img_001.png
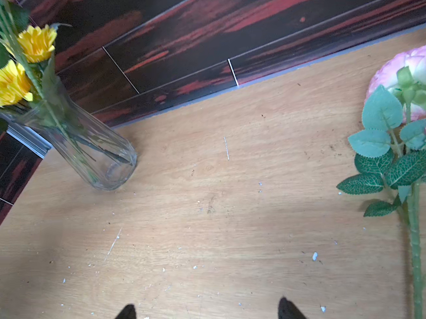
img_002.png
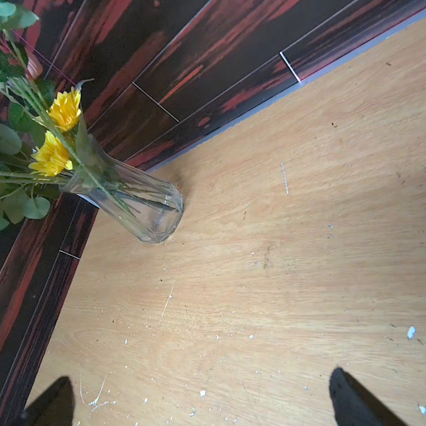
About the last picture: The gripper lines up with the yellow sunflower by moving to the left.
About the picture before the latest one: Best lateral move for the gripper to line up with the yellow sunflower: left.
